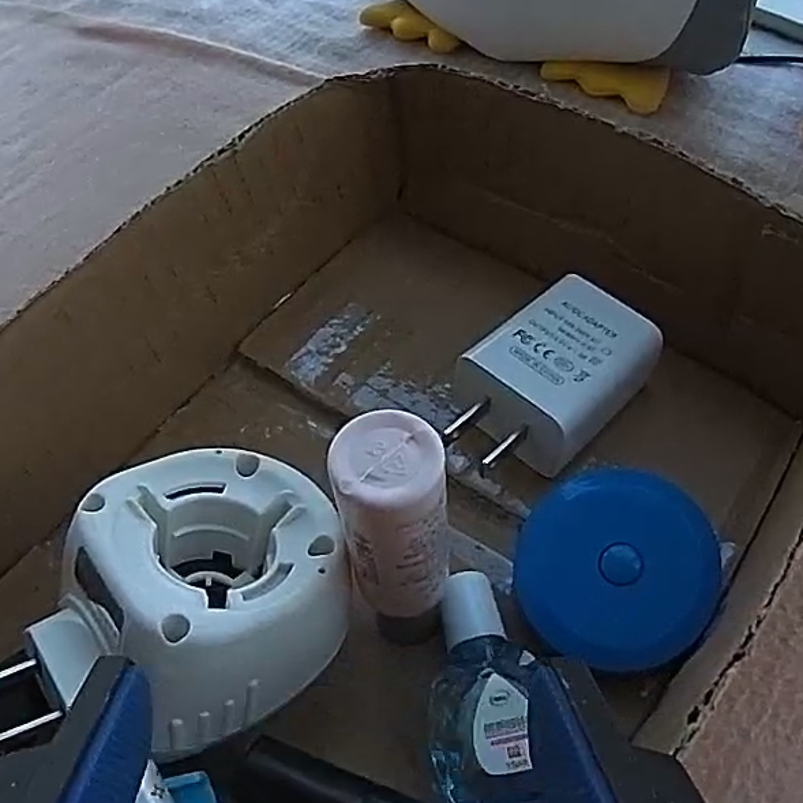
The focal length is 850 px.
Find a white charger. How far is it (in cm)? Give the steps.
Location: (571, 356)
Endpoints: (495, 328), (602, 430)
Apparent span = √((602 − 495)² + (430 − 328)²) = 148 px
Actual span ≈ 3.7 cm
Distance = focal length × actual span / apparent span = 850 × 3.7 / 148 = 21.2 cm
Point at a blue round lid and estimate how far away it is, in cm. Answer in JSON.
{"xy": [616, 559], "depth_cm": 18.4}
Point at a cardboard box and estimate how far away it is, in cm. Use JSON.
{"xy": [321, 276], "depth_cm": 26.4}
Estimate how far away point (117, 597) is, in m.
0.15
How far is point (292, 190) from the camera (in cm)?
24.0
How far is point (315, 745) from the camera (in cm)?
18.6
